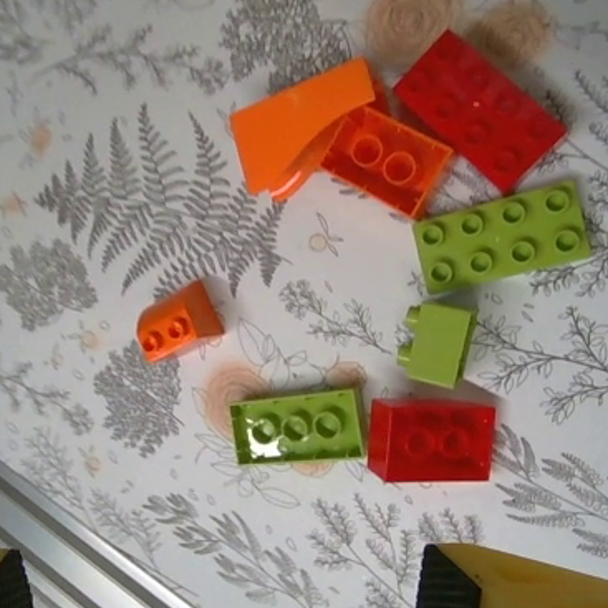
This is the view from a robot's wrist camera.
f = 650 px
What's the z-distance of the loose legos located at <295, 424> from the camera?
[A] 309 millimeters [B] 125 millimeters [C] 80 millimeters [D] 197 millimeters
A

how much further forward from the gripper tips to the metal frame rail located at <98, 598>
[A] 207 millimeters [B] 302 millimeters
A

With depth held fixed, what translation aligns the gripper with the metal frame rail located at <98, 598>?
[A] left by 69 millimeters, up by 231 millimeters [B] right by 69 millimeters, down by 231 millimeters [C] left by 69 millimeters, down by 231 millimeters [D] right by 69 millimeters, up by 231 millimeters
C

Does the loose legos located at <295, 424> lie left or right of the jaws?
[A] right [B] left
A

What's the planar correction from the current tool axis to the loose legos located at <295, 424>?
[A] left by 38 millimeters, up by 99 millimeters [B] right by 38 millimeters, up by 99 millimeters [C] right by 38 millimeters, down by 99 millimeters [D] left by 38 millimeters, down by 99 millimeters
C

